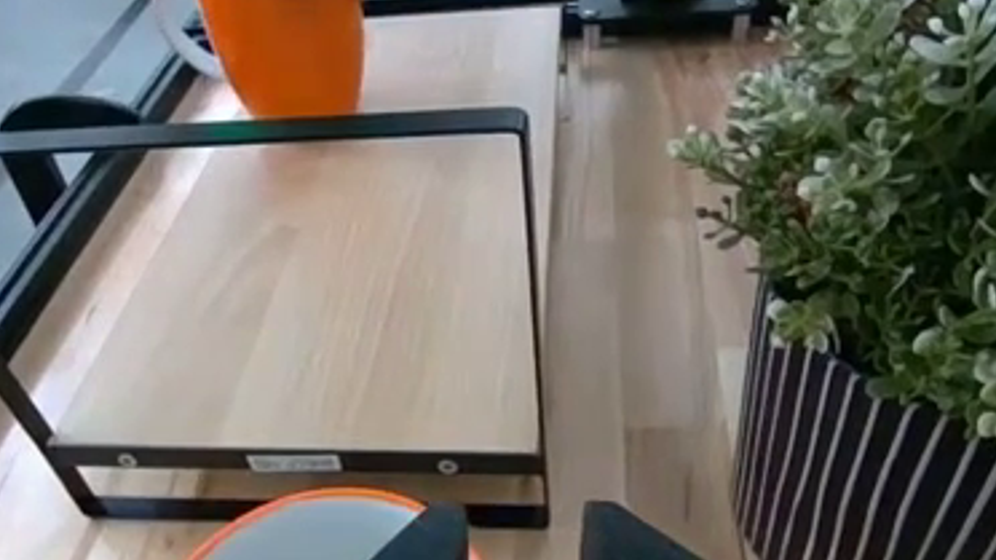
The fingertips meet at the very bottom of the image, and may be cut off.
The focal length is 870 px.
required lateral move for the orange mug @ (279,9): left
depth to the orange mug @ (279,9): 44 cm
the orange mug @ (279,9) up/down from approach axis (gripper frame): up 9 cm
